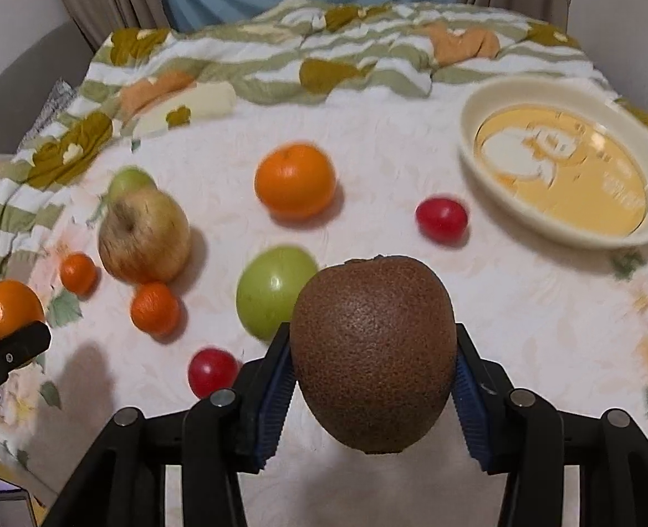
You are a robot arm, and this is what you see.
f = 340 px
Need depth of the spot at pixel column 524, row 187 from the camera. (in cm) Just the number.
21.6
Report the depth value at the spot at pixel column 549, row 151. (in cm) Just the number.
22.9
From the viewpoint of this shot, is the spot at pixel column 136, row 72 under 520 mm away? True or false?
false
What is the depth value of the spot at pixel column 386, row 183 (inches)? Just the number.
9.8
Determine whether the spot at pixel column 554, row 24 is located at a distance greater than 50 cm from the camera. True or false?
true
